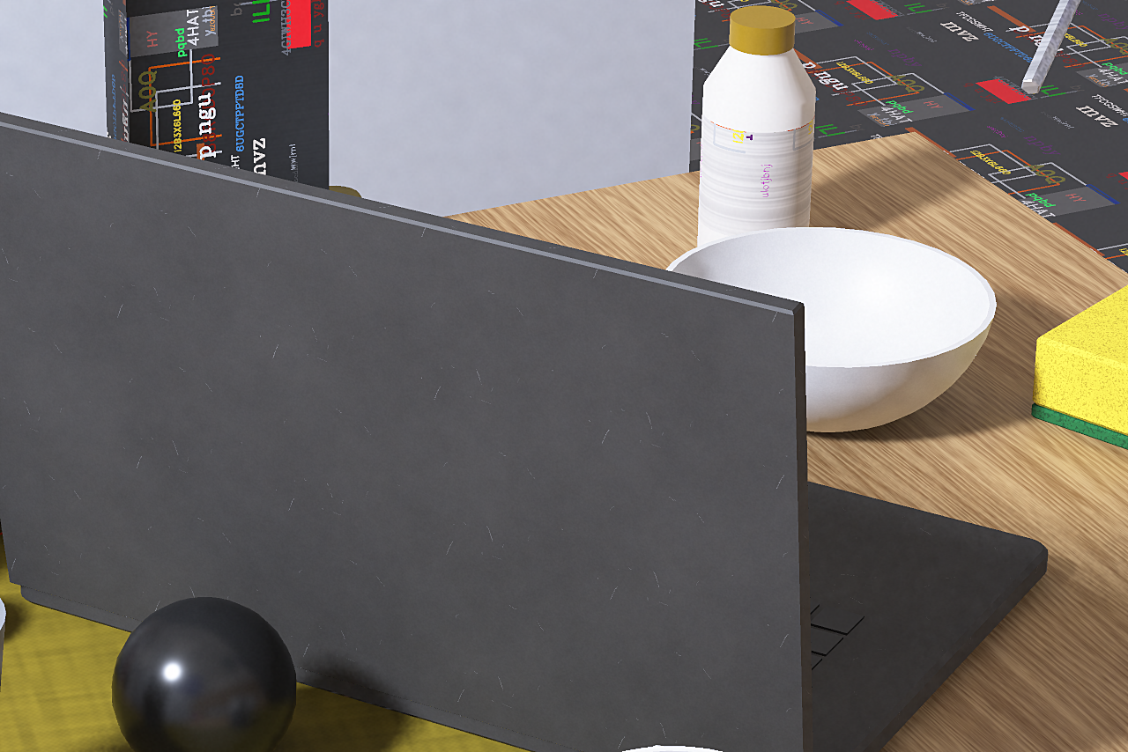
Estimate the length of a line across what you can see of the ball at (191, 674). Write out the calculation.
Physical span ≈ 6.5 cm
Edges: (113, 674), (295, 674)
Apparent span = 295 − 113 = 182 px
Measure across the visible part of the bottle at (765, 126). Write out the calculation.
Physical span ≈ 5.2 cm
Edges: (701, 124), (813, 129)
Apparent span = √((813 − 701)² + (129 − 124)²) = 112 px
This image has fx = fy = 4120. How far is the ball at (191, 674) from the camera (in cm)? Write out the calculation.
Depth = focal length × physical span ÷ apparent span = 4120 × 6.5 ÷ 182 = 147.1 cm
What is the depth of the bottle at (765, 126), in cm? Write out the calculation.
Depth = focal length × physical span ÷ apparent span = 4120 × 5.2 ÷ 112 = 191.3 cm
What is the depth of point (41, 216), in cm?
149.7
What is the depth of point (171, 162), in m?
1.45
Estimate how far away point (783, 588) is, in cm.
141.4
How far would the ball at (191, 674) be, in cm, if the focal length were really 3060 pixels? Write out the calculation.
Depth = focal length × physical span ÷ apparent span = 3060 × 6.5 ÷ 182 = 109.3 cm
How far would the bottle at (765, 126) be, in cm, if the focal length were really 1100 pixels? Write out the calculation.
Depth = focal length × physical span ÷ apparent span = 1100 × 5.2 ÷ 112 = 51.1 cm
